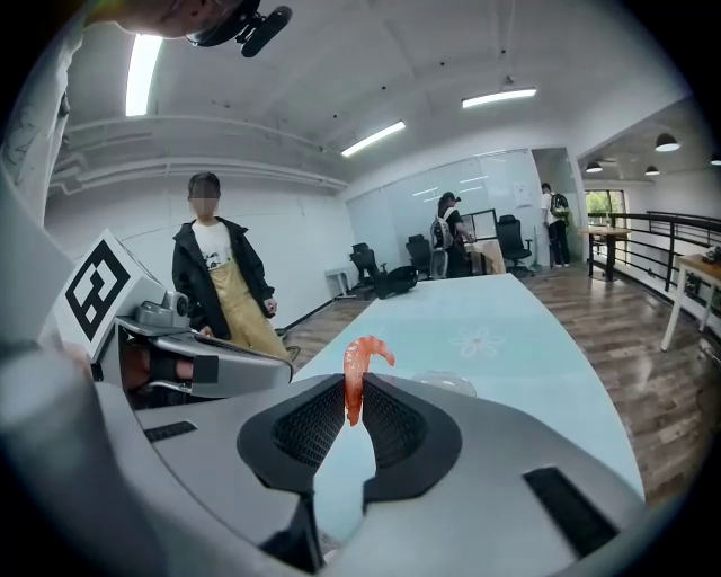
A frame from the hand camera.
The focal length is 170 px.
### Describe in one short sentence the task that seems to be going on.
A gripper is holding up a shrimp above a table.

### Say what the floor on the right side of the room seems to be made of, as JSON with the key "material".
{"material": "wood"}

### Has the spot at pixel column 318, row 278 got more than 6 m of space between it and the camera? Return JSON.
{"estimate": false}

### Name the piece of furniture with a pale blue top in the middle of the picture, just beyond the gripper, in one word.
Table

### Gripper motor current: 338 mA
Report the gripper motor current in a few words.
It reads 338 mA.

